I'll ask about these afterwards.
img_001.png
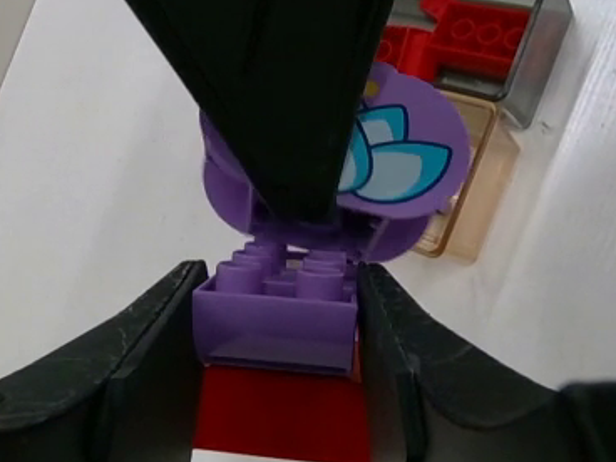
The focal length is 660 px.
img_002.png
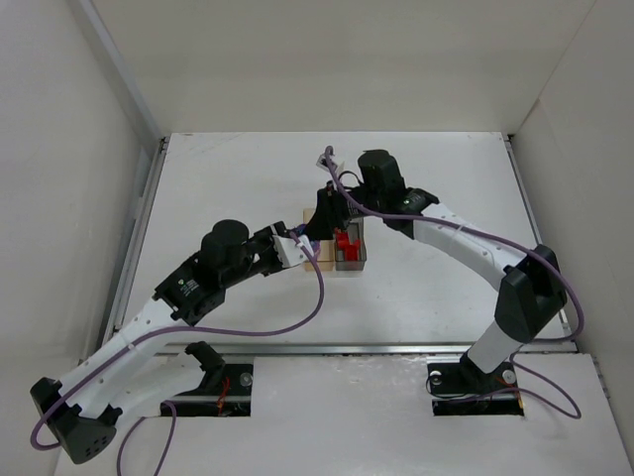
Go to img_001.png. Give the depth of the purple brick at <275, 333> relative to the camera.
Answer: 126 mm
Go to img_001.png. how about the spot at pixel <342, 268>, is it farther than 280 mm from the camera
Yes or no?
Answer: No
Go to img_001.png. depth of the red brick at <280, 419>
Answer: 134 mm
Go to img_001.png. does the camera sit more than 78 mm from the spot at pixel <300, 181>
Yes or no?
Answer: Yes
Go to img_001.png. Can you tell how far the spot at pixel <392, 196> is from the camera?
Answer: 145 mm
